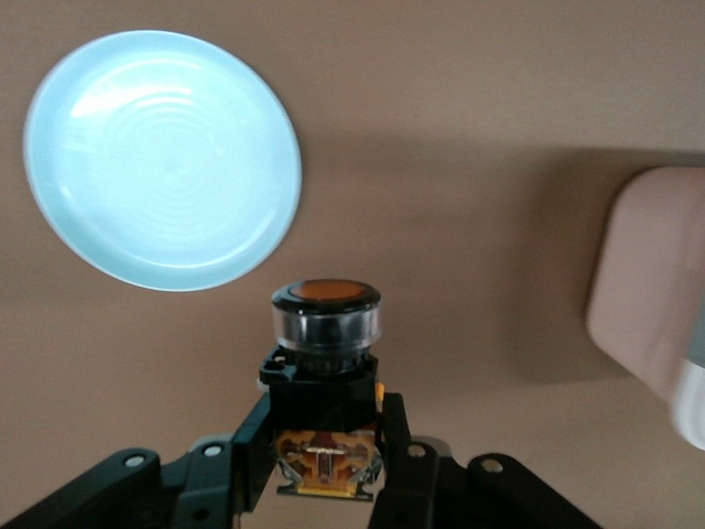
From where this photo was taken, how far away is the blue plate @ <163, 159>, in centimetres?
32.0
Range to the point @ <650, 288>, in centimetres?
36.1
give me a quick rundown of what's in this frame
A black gripper holds a push-button switch with an orange top over a tan surface, with a light blue plate at upper left and a pale pink rounded object at the right edge.
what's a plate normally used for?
It's normally used for serving or holding food.
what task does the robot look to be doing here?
moving a push-button switch
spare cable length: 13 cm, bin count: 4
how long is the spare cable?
13 cm
